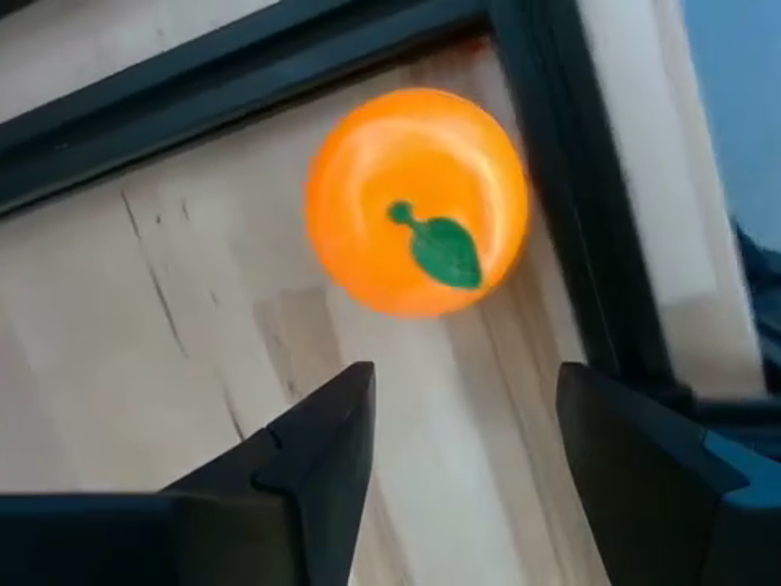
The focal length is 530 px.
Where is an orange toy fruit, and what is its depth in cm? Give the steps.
Position in the image: (417, 199)
Opposite edges: (417, 88), (417, 316)
Size in pixels = 316 - 88 = 228 px
Physical size ≈ 4.8 cm
Depth = focal length · physical size / size in pixels = 530 · 4.8 / 228 = 11.2 cm
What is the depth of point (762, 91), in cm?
79.6
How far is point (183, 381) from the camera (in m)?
0.175
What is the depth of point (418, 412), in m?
0.165
